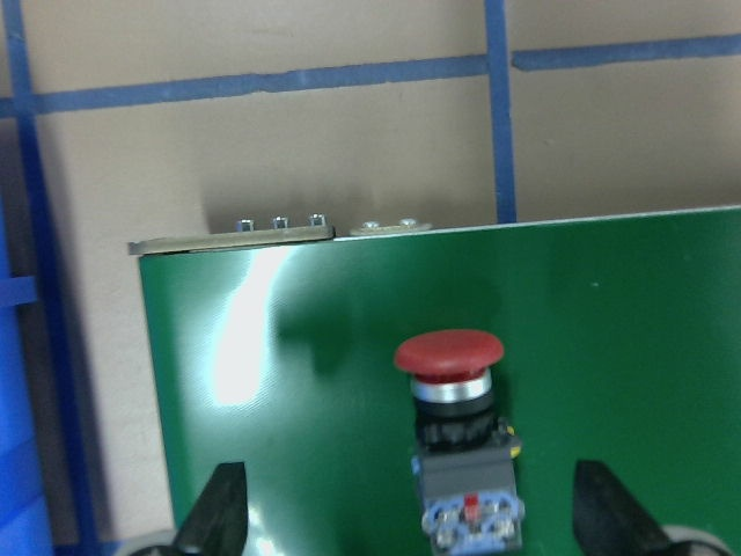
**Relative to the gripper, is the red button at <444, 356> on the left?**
No.

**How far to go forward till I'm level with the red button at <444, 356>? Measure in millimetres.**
45

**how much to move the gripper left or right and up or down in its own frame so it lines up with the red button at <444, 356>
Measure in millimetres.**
right by 14, then up by 24

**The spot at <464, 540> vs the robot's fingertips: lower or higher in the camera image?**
Lower.

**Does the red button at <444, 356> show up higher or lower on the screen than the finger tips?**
Higher.

